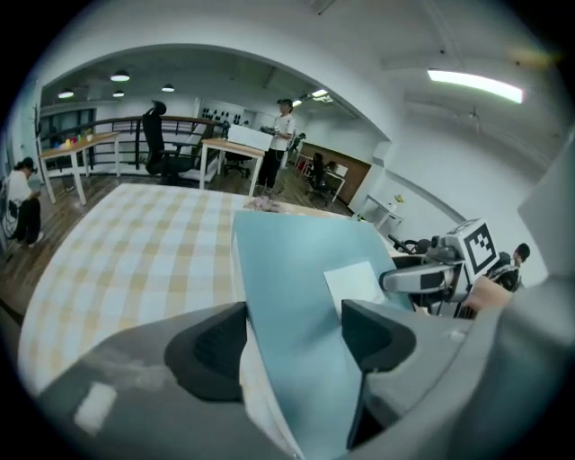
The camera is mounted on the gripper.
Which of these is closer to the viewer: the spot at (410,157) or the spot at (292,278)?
spot at (292,278)
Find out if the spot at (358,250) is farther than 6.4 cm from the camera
yes
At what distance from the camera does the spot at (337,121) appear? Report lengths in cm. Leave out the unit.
394
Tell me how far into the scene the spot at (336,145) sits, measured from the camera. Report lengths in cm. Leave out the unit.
405
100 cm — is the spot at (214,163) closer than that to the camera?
no
